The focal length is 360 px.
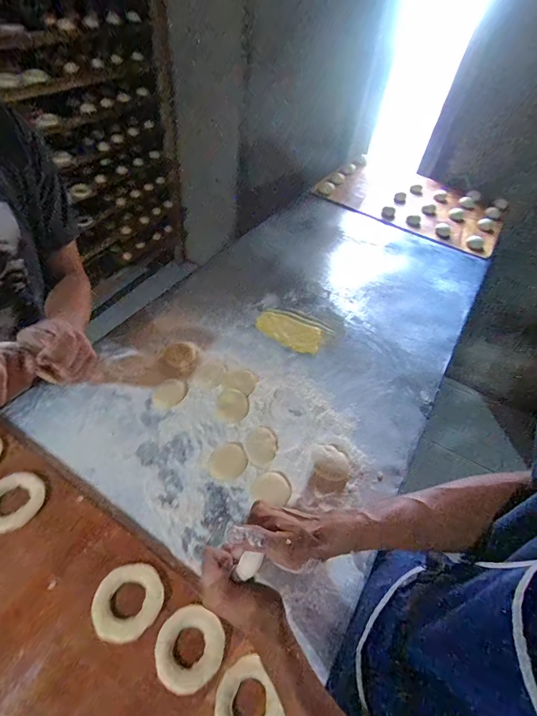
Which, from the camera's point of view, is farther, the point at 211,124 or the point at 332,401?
the point at 211,124

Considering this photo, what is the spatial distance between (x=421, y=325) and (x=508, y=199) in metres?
1.036

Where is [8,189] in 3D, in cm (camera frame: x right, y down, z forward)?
(-39.0, -25.3, 53.7)

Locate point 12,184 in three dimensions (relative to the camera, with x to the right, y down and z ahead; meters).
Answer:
(-0.386, -0.262, 0.540)

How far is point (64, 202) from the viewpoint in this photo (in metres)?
0.634

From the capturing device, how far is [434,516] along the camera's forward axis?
0.389 metres

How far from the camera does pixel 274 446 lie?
0.612 meters

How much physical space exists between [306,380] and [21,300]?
1.728 feet

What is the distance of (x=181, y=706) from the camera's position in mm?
385

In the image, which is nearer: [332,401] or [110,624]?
[110,624]

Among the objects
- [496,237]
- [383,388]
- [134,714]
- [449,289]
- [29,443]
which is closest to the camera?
[134,714]

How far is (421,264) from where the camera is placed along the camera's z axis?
3.497ft

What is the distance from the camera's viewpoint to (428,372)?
29.86 inches

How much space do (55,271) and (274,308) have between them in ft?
1.471

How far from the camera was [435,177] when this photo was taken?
1.457 metres

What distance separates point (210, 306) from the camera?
82.5cm

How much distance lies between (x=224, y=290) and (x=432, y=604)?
0.701 meters

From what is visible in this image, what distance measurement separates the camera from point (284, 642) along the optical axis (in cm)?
36.3

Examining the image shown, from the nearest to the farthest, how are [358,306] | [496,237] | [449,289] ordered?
[358,306] < [449,289] < [496,237]

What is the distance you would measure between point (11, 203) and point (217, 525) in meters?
0.579

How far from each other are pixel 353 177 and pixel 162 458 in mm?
1242

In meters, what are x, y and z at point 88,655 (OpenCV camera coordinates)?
(-0.204, 0.337, 0.405)

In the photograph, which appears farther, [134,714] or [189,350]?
[189,350]
